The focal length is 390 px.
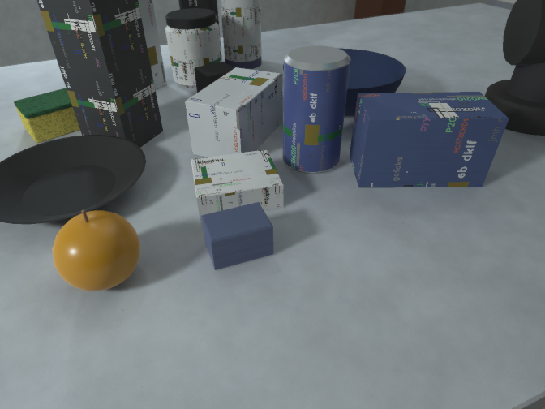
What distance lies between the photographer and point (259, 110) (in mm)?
462

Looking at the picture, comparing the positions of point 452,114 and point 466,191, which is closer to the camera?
point 452,114

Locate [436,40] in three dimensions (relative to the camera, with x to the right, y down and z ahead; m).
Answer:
(0.348, -0.347, 0.844)

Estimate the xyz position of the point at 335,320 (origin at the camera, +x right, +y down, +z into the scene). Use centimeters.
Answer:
(4.6, 8.4, 28.8)

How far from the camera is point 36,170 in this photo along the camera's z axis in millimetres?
436

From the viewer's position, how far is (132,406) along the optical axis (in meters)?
0.238

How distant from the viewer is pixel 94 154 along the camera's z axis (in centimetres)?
46.0

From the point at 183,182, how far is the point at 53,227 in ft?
0.445

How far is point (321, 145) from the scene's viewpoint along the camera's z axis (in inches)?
16.40

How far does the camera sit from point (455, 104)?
1.301 feet

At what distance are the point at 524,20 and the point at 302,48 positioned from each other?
281mm

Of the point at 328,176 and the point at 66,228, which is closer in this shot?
the point at 66,228

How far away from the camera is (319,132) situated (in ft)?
1.334

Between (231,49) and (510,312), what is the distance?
59.4cm

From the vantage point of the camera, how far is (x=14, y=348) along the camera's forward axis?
0.269 m

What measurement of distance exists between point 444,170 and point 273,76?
0.232 meters

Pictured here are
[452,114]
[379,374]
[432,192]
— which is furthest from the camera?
[432,192]
